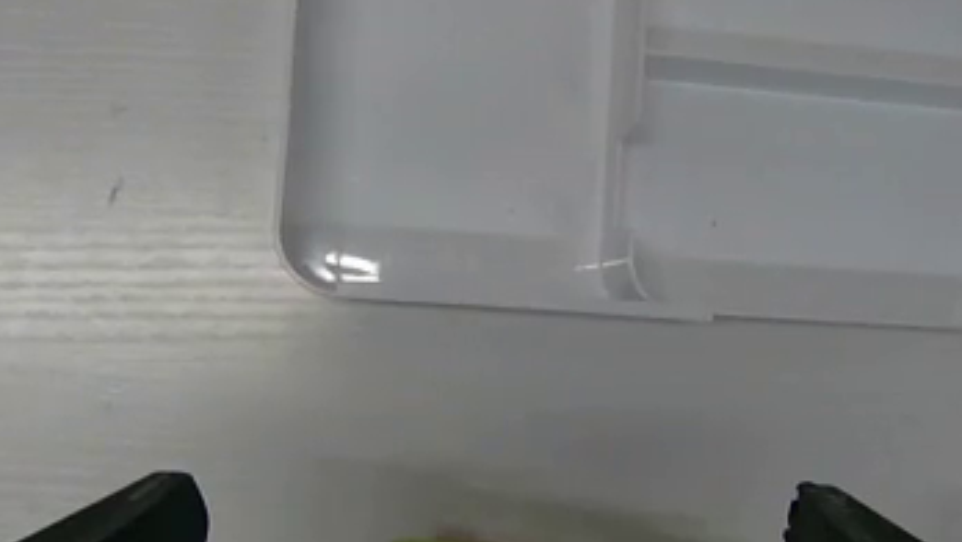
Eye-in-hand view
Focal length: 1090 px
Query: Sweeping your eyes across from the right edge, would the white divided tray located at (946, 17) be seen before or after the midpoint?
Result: before
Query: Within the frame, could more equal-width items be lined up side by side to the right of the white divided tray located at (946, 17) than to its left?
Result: no
